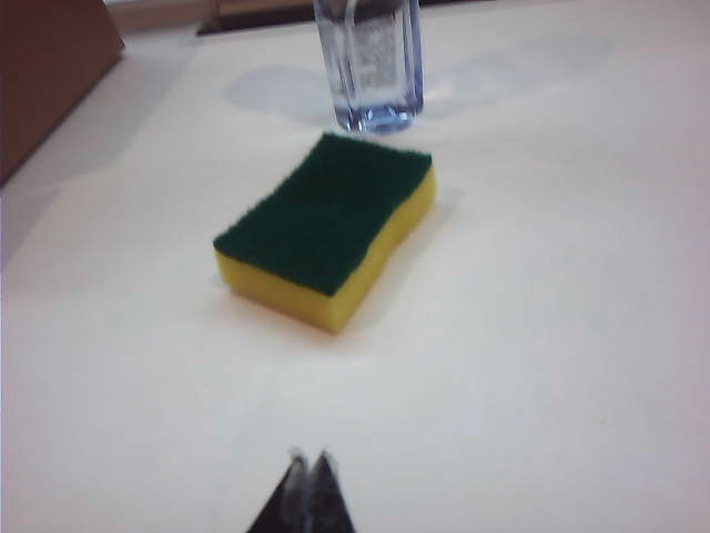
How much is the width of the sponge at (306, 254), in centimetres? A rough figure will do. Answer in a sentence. A grasp on the sponge at (306, 254) requires a jaw opening of about 7 cm.
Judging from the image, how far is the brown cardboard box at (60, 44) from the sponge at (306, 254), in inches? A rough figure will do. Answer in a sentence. A string stretched from the brown cardboard box at (60, 44) to the sponge at (306, 254) would measure 13 in.
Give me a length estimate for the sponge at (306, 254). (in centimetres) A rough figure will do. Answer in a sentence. At full length, the sponge at (306, 254) measures close to 11 cm.
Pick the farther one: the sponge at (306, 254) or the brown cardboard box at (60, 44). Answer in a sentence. Between the brown cardboard box at (60, 44) and the sponge at (306, 254), the one that lies farther from the camera is the brown cardboard box.
